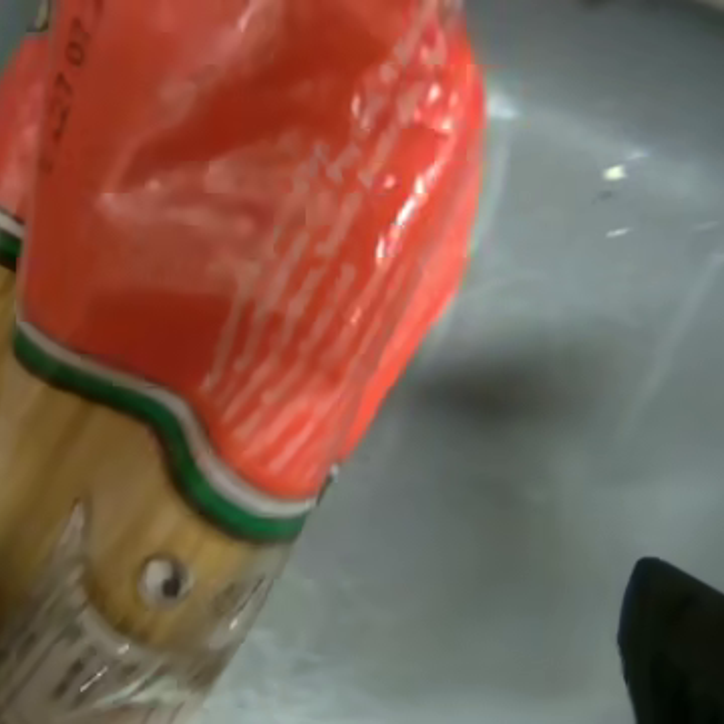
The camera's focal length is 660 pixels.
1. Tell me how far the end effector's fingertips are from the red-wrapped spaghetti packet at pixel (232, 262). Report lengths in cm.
Approx. 4.9 cm
